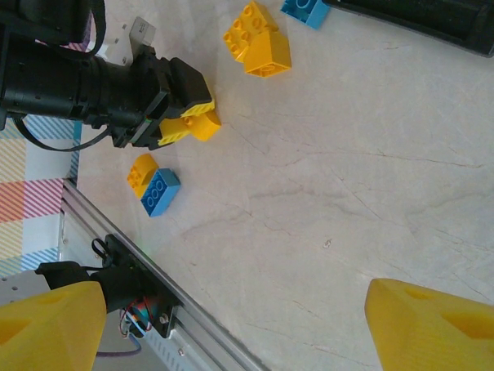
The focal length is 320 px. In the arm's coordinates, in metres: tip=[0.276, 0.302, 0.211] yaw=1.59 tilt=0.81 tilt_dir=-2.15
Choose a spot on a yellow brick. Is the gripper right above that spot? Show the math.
Yellow brick: pixel (255, 20)
Going straight down, the gripper lands at: (405, 213)
Gap right in the image ≈ -0.120 m
Gap up in the image ≈ 0.172 m
Image right, in the arm's axes = (cos(yaw), sin(yaw)) = (cos(1.59), sin(1.59)) = (-0.019, 1.000)
Image up, in the arm's axes = (-sin(yaw), cos(yaw)) = (-1.000, -0.019)
Move = gap right × image right + gap up × image up = -0.120 × (-0.019, 1.000) + 0.172 × (-1.000, -0.019) = (-0.170, -0.123) m
Target = tip + move = (0.276, 0.302) + (-0.170, -0.123) = (0.106, 0.179) m
Distance to move = √((-0.170)² + (-0.123)²) = 0.210 m
Lined up (within 0.02 m)? 0.210 ≥ 0.02, so no
